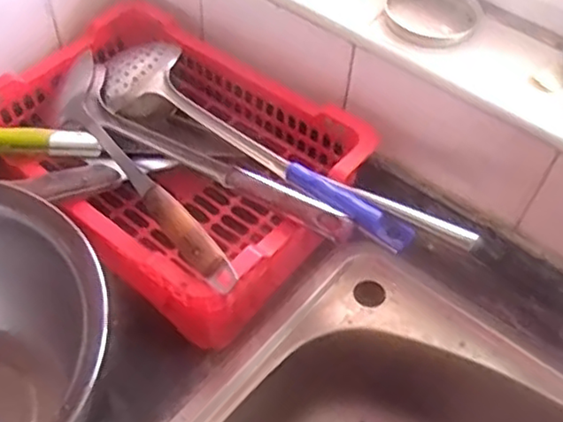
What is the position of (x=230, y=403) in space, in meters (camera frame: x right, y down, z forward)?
(-0.045, 0.170, 0.566)

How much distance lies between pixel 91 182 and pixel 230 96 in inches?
8.87

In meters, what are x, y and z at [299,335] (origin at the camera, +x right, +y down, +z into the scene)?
(0.017, 0.118, 0.615)

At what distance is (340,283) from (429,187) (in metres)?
0.130

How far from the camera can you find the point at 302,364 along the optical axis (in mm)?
732

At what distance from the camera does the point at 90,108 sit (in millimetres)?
633

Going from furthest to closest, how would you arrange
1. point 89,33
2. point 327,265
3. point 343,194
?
point 89,33 > point 327,265 > point 343,194

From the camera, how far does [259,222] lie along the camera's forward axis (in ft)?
2.144

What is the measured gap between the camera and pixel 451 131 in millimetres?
608

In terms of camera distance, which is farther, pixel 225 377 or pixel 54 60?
pixel 54 60

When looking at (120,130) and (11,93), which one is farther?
(11,93)

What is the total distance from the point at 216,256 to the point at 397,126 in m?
0.248

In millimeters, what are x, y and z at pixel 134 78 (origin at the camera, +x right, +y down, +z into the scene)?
(-151, -136, 660)

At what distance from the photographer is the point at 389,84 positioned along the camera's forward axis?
628 millimetres

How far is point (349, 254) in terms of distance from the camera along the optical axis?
0.660 meters

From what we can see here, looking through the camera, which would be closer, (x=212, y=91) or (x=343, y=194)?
(x=343, y=194)

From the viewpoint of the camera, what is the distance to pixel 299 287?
63.7 centimetres

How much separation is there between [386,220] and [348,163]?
0.268 ft

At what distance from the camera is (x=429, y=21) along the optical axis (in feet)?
2.028

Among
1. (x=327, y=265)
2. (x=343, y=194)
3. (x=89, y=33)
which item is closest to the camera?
(x=343, y=194)

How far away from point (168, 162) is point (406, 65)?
0.247m

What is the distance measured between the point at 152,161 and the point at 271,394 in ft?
0.951

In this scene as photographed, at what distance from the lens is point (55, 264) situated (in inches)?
23.71
